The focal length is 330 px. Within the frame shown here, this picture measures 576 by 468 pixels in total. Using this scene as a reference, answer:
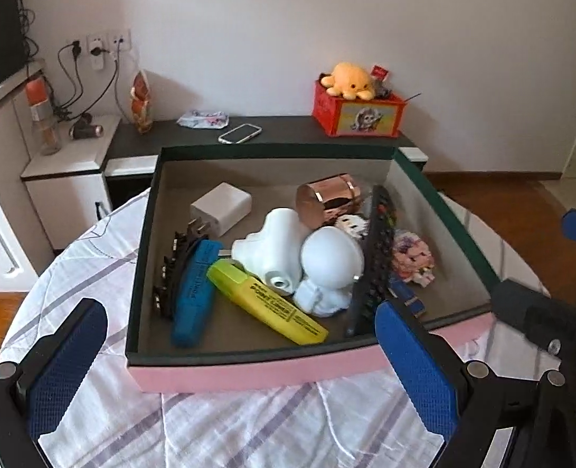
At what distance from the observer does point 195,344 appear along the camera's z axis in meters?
0.216

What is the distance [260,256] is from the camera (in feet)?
0.793

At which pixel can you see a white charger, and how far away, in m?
(220, 208), 0.298 m

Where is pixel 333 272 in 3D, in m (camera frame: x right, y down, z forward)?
(0.032, 0.027, 0.224)

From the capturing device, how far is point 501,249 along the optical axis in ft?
1.114

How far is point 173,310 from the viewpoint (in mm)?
228

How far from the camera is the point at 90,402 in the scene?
0.555 feet

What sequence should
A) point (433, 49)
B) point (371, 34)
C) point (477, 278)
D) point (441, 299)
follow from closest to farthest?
1. point (477, 278)
2. point (441, 299)
3. point (371, 34)
4. point (433, 49)

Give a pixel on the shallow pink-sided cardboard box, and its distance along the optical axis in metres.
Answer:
(256,374), 0.186 metres

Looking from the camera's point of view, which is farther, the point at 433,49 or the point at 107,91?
the point at 433,49

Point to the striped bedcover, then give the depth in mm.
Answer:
[246, 456], 168 mm

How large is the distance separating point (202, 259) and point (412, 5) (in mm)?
1434

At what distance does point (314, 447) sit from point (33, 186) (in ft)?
3.531

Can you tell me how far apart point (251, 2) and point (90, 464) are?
49.99 inches

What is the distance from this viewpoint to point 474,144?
5.623 feet

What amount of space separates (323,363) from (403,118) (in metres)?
1.528

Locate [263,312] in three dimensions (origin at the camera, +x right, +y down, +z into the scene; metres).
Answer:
(-0.016, 0.057, 0.229)

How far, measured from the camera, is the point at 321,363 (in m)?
0.195

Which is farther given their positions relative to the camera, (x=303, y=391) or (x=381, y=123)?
(x=381, y=123)

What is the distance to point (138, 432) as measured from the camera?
0.540ft
